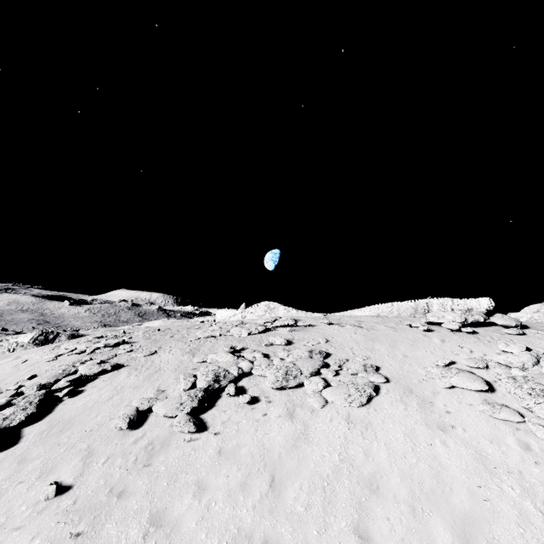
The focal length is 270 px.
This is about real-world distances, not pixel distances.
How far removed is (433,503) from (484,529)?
971mm

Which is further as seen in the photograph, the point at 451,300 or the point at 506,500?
the point at 451,300

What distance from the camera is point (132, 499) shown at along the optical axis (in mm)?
7090

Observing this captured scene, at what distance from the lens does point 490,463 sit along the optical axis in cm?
731

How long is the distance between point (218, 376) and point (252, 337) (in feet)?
20.0

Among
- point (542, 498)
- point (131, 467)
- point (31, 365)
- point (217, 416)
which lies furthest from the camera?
point (31, 365)

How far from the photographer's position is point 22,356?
23.2m

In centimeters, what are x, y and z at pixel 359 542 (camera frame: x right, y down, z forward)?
(188, 580, 582)

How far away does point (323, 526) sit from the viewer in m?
6.18

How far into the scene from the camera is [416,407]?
9586 mm

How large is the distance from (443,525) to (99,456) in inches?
376

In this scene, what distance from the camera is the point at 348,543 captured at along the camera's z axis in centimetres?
582

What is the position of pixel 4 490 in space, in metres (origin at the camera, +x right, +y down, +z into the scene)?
(-7.46, 6.11, 7.59)

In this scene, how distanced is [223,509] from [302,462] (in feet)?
7.78

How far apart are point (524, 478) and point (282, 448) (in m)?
6.21

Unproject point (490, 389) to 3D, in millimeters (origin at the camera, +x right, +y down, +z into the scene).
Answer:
(8097, 4372, 10102)

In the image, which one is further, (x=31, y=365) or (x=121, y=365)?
(x=31, y=365)

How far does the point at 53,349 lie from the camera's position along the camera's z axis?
930 inches

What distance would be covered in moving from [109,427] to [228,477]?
521 centimetres

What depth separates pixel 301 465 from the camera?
25.4 ft

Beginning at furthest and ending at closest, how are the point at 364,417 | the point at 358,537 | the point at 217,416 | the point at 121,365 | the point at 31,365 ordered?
the point at 31,365, the point at 121,365, the point at 217,416, the point at 364,417, the point at 358,537

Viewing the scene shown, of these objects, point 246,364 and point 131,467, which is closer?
point 131,467

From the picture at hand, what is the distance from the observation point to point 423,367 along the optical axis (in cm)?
1162
